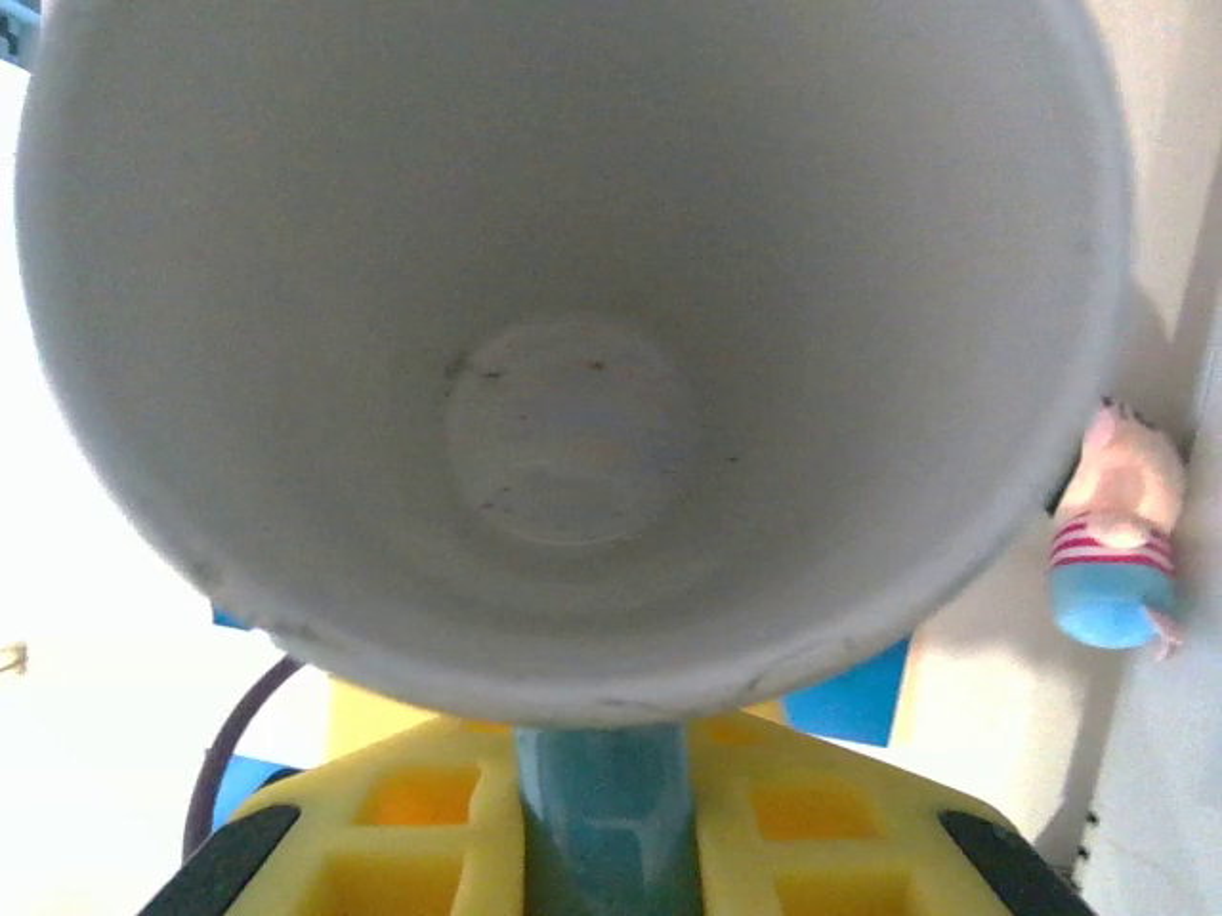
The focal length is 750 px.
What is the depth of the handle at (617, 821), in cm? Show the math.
Actual size ~ 1.5 cm
Edge pixels: (526, 827), (693, 817)
Size in pixels = sqrt((693 - 526)**2 + (827 - 817)**2) = 167 px
Depth = focal length * actual size / size in pixels = 750 * 1.5 / 167 = 6.7 cm
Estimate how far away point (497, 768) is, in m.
0.071
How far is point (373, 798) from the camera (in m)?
0.066
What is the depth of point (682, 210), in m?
0.110
